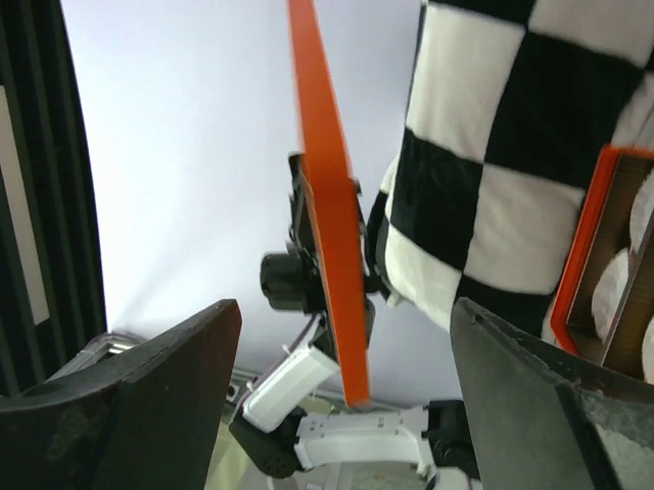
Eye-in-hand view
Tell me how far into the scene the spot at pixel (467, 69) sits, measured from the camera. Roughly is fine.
509 mm
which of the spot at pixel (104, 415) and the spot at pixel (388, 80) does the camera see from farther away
the spot at pixel (388, 80)
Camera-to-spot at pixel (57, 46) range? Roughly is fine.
2052 mm
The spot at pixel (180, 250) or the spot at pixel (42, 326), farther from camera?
the spot at pixel (42, 326)
